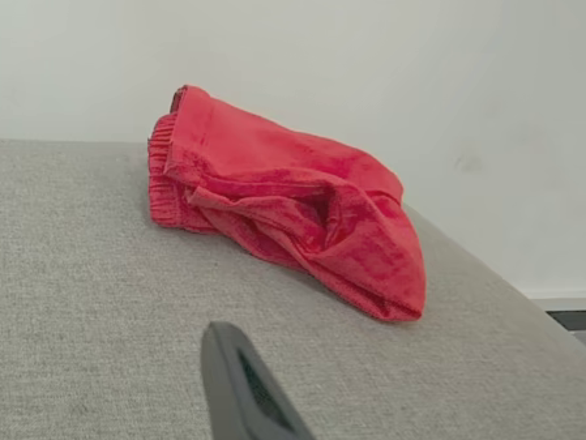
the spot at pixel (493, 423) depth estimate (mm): 288
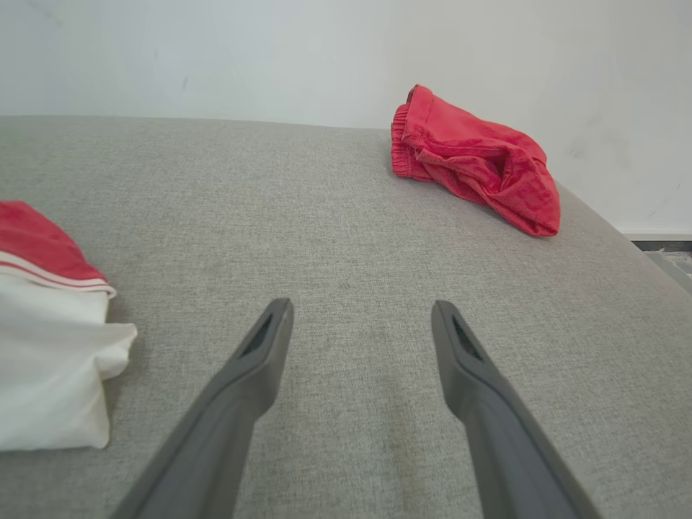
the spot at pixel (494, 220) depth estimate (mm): 275
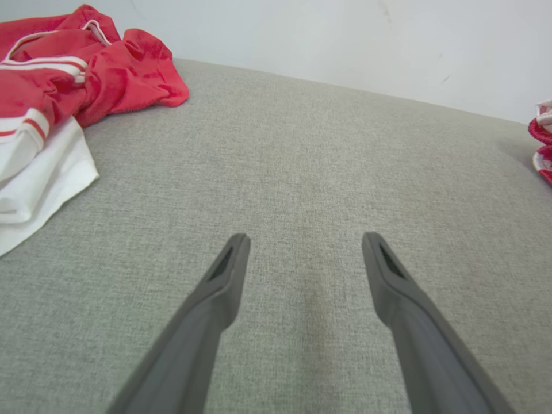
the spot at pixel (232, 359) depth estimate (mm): 122
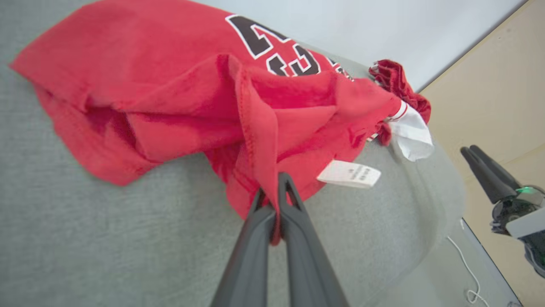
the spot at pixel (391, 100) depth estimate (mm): 257
